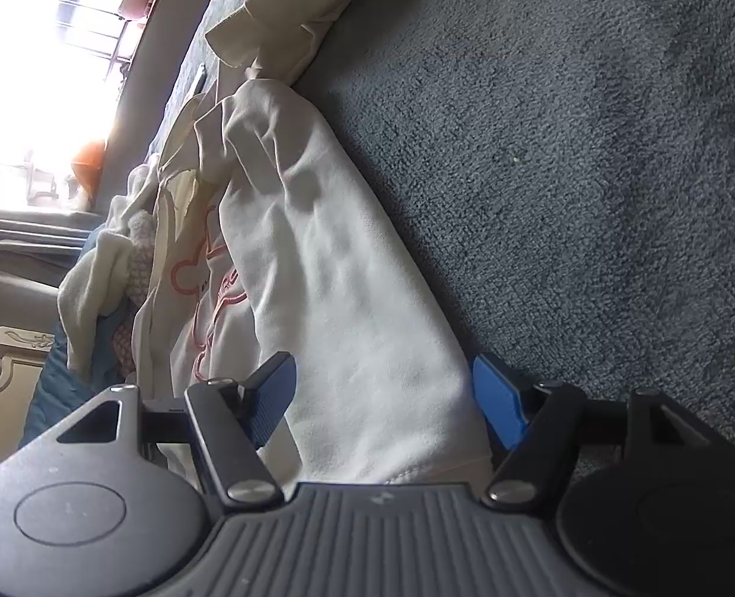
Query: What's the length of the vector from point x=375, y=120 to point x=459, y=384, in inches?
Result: approx 6.6 inches
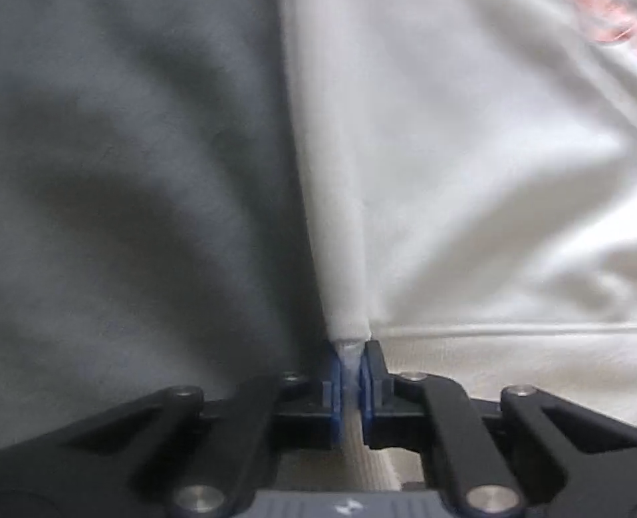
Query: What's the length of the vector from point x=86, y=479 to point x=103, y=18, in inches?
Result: approx 7.4 inches
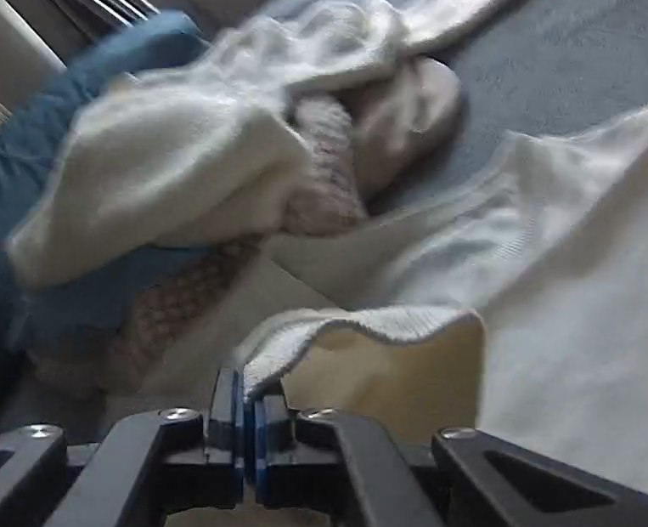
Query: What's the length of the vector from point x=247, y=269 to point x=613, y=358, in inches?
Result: approx 9.5 inches
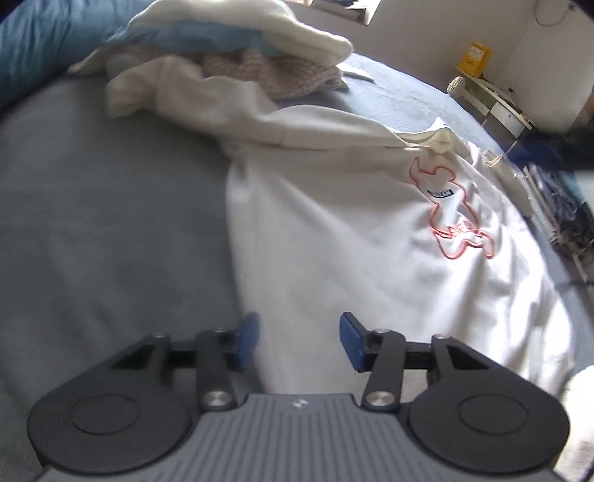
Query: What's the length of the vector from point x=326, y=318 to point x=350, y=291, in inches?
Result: approx 1.7 inches
